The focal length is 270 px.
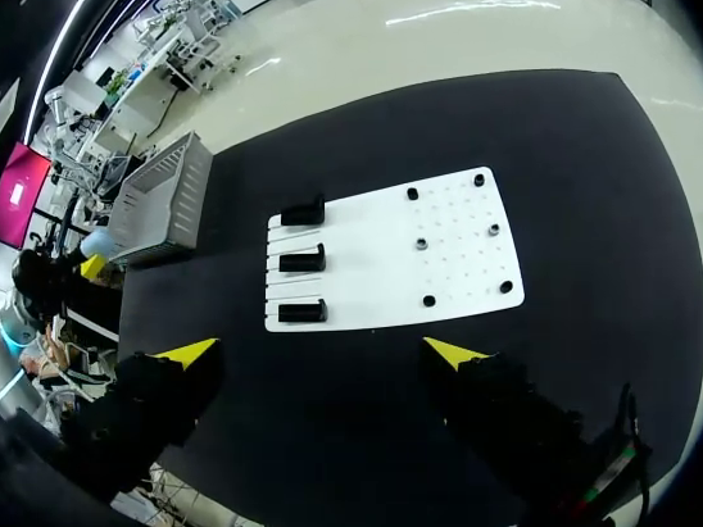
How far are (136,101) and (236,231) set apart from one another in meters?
3.782

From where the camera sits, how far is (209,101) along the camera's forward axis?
2.224 meters

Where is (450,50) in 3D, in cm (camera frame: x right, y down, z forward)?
(69.7, -138.4, 129.4)

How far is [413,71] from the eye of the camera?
4.438 feet

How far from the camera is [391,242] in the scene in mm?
295

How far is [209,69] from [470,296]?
12.035 feet

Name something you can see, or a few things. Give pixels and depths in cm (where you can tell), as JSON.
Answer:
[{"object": "board", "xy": [447, 285], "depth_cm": 26.3}, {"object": "box", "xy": [166, 201]}, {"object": "stands", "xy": [299, 255], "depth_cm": 30.6}]

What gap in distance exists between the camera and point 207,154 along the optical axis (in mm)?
464

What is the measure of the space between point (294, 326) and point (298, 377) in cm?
6.3

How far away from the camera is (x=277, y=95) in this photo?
5.770 feet

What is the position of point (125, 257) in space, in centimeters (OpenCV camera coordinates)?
(-47.0, -0.7, 42.2)

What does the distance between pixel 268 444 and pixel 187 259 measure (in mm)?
337

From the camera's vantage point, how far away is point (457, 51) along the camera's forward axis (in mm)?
1272

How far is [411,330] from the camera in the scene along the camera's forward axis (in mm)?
270

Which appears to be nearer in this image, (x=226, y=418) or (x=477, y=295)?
(x=477, y=295)

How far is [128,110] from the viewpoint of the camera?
7.184 ft

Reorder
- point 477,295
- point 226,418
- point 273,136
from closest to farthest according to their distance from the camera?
point 477,295 < point 226,418 < point 273,136

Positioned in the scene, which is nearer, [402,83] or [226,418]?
[226,418]
